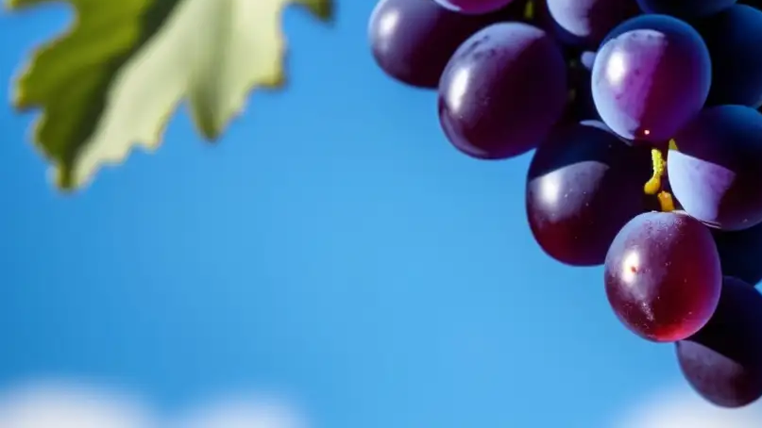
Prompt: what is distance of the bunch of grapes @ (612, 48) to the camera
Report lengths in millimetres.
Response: Close to 265 mm.

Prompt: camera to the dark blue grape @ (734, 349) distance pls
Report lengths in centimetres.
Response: 27.5 cm from the camera.

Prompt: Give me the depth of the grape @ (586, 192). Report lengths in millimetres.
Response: Around 271 mm.

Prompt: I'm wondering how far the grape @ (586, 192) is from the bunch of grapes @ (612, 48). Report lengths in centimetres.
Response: Somewhere around 2.3 cm.

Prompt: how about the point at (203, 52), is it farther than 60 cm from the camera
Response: No

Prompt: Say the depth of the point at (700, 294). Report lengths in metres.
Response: The depth is 0.258 m.

